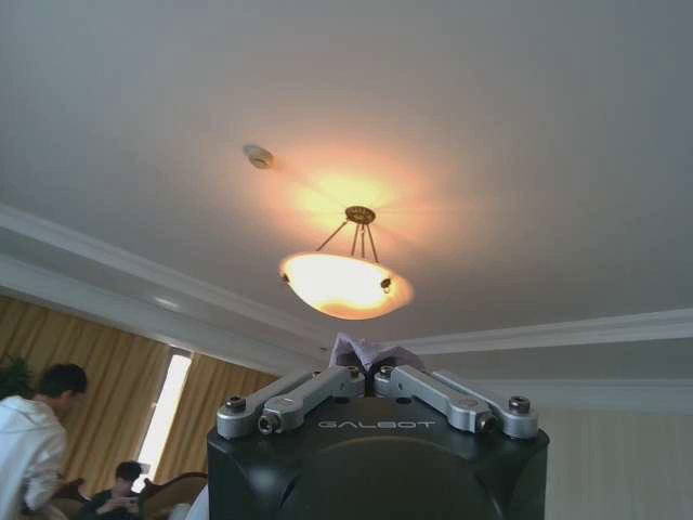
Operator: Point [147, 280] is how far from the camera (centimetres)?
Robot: ~311.9 centimetres
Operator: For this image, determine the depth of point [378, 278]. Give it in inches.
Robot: ~62.5 inches
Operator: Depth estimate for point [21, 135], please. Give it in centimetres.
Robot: ~186.7 centimetres
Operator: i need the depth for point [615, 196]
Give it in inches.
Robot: ~59.3 inches
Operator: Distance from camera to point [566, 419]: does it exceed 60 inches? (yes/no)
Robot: yes
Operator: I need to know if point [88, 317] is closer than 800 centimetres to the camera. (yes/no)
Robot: yes
